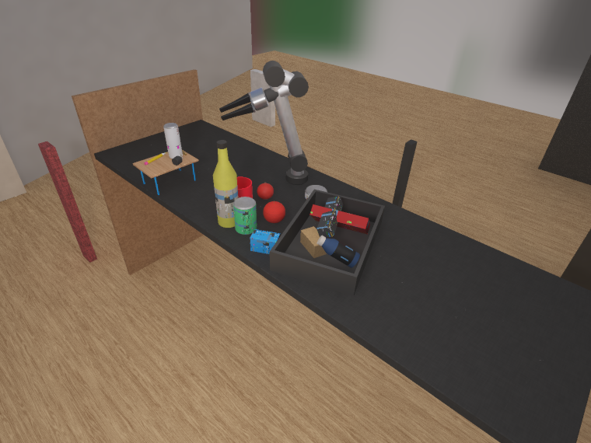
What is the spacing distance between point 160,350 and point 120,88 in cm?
122.0

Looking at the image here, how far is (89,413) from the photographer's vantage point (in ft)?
4.99

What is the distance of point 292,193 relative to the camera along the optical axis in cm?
148.2

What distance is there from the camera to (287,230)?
3.835ft

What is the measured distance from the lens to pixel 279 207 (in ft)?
4.21

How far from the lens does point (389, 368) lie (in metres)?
1.73

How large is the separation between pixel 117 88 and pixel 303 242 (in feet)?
3.77

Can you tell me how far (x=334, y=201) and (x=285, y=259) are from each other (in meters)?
0.30

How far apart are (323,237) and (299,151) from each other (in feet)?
1.59

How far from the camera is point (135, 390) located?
5.272 ft

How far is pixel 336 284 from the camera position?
1.06 m

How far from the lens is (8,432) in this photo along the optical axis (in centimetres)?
145.5

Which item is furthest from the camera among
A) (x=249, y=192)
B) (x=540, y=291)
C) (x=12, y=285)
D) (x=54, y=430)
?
(x=12, y=285)

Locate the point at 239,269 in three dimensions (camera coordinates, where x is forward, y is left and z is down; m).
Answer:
(2.226, 0.331, 0.284)

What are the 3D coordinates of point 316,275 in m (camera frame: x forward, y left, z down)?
(1.067, -0.058, 0.154)

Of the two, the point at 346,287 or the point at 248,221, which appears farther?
the point at 248,221

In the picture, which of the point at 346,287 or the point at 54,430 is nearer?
the point at 346,287
